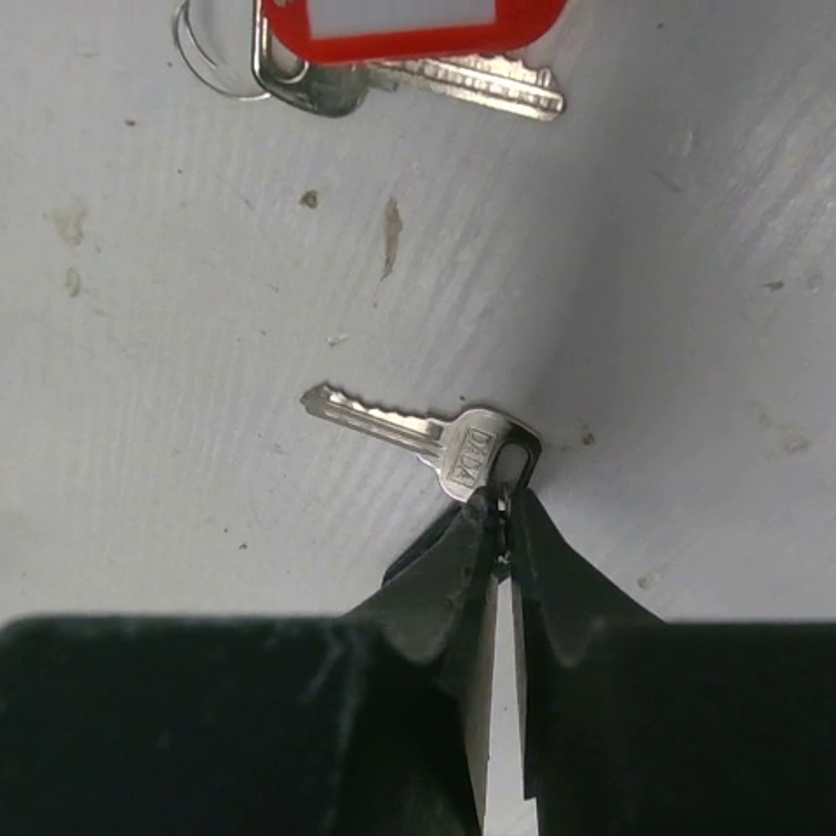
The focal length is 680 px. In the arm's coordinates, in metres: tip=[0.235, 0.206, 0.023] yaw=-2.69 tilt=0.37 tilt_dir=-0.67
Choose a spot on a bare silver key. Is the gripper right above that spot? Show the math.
Bare silver key: at (498, 82)
Where the gripper would land: (509, 487)
Gap right in the image ≈ -0.002 m
Gap up in the image ≈ 0.082 m
Image right, in the arm's axes = (cos(yaw), sin(yaw)) = (cos(-2.69), sin(-2.69)) = (-0.900, -0.436)
Image up, in the arm's axes = (-sin(yaw), cos(yaw)) = (0.436, -0.900)
Move = gap right × image right + gap up × image up = -0.002 × (-0.900, -0.436) + 0.082 × (0.436, -0.900) = (0.038, -0.073) m
New position = tip + move = (0.235, 0.206) + (0.038, -0.073) = (0.273, 0.133) m
Distance to move = √(0.038² + (-0.073)²) = 0.082 m
Lined up (within 0.02 m)? 0.082 ≥ 0.02, so no
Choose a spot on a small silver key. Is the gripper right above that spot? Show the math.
Small silver key: at (460, 448)
Where the gripper would land: (509, 487)
Gap right in the image ≈ -0.011 m
Gap up in the image ≈ 0.009 m
Image right, in the arm's axes = (cos(yaw), sin(yaw)) = (cos(-2.69), sin(-2.69)) = (-0.900, -0.436)
Image up, in the arm's axes = (-sin(yaw), cos(yaw)) = (0.436, -0.900)
Move = gap right × image right + gap up × image up = -0.011 × (-0.900, -0.436) + 0.009 × (0.436, -0.900) = (0.014, -0.003) m
New position = tip + move = (0.235, 0.206) + (0.014, -0.003) = (0.249, 0.203) m
Distance to move = √(0.014² + (-0.003)²) = 0.014 m
Lined up (within 0.02 m)? 0.014 < 0.02, so yes
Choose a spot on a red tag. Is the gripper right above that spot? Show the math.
Red tag: at (321, 30)
Where the gripper would land: (509, 487)
Gap right in the image ≈ -0.030 m
Gap up in the image ≈ 0.090 m
Image right, in the arm's axes = (cos(yaw), sin(yaw)) = (cos(-2.69), sin(-2.69)) = (-0.900, -0.436)
Image up, in the arm's axes = (-sin(yaw), cos(yaw)) = (0.436, -0.900)
Move = gap right × image right + gap up × image up = -0.030 × (-0.900, -0.436) + 0.090 × (0.436, -0.900) = (0.066, -0.068) m
New position = tip + move = (0.235, 0.206) + (0.066, -0.068) = (0.301, 0.138) m
Distance to move = √(0.066² + (-0.068)²) = 0.095 m
Lined up (within 0.02 m)? 0.095 ≥ 0.02, so no
